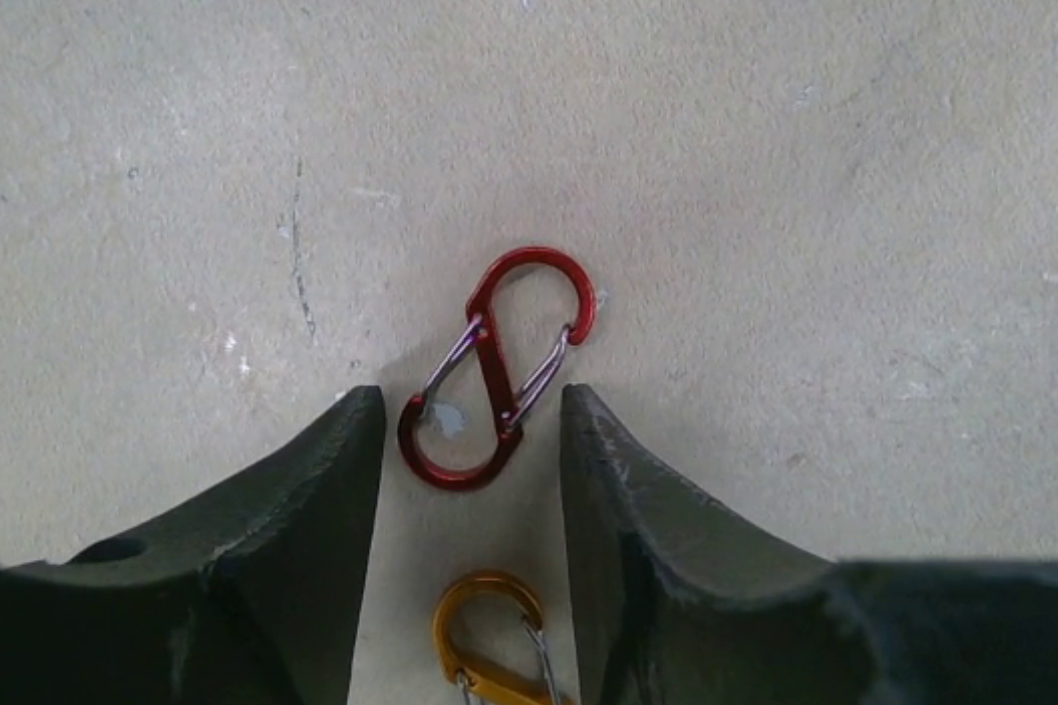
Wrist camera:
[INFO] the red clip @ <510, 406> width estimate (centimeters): 2
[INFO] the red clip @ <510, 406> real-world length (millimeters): 52
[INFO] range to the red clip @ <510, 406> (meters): 0.15
